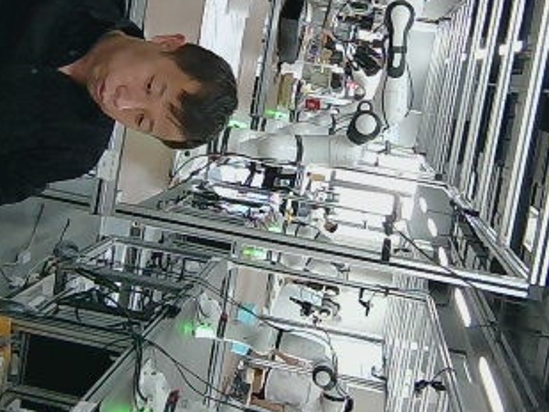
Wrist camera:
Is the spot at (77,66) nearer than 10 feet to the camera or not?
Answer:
yes
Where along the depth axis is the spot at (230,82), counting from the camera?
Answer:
3.9 feet
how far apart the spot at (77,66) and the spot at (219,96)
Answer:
0.8 feet
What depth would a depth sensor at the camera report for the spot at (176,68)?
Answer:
3.9 feet
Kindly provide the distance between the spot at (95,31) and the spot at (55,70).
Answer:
0.3 feet
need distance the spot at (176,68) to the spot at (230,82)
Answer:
0.3 feet
